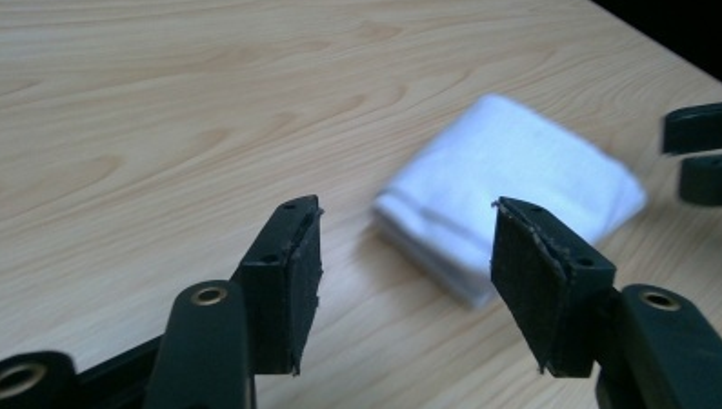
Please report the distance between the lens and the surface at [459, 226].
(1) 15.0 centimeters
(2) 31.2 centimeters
1
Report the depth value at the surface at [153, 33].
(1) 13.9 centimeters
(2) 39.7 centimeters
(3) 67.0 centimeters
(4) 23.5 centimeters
4
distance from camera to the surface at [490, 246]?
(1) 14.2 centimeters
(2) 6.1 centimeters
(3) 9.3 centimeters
1
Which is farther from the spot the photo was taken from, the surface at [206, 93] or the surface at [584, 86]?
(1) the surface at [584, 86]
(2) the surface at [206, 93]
1
